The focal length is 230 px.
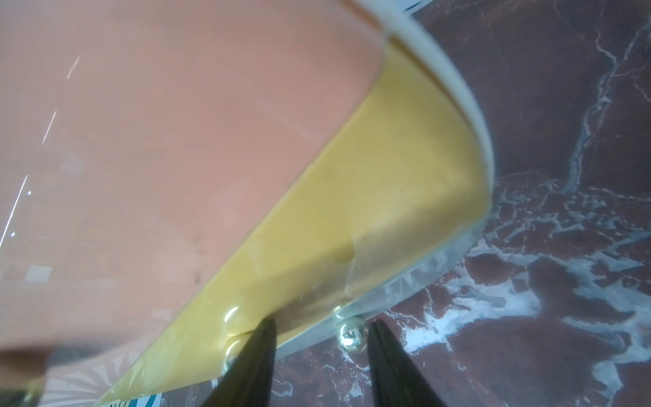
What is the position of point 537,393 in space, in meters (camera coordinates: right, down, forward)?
(0.126, 0.104, 0.132)

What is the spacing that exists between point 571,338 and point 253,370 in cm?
17.4

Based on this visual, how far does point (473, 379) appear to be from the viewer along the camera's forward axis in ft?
0.501

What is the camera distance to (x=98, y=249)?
5.5 centimetres

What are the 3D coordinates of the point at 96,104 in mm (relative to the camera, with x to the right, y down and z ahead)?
(-41, -16, 42)

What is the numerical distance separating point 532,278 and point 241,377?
17.6 centimetres

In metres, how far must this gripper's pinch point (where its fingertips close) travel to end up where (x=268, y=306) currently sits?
0.025

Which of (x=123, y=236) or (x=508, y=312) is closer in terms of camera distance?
(x=123, y=236)

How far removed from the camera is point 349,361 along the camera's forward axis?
0.708ft

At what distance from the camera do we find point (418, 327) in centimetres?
18.2

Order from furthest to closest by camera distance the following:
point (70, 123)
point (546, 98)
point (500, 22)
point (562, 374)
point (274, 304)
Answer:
point (500, 22)
point (546, 98)
point (562, 374)
point (274, 304)
point (70, 123)

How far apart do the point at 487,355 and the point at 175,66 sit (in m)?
0.211

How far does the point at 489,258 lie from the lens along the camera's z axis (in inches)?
6.35

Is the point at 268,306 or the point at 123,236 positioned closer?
the point at 123,236

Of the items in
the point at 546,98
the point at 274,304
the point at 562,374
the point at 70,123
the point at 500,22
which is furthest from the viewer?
the point at 500,22

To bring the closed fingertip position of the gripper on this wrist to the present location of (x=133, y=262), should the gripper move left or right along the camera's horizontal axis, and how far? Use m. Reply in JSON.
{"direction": "left", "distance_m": 0.048}

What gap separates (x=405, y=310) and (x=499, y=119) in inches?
6.29

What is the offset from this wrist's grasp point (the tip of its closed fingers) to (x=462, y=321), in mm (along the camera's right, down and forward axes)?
(102, 30, 68)

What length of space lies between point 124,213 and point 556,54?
257mm

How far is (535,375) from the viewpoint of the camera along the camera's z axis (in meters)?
0.134

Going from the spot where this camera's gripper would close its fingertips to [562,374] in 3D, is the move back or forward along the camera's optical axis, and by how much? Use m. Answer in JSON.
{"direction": "forward", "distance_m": 0.033}

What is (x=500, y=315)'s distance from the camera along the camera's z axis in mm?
151

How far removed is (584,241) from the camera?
0.133 meters

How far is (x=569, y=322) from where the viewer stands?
130 mm

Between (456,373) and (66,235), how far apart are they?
0.704ft

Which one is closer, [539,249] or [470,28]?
[539,249]

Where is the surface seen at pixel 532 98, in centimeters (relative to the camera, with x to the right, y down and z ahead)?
(15.4, -6.8, 16.4)
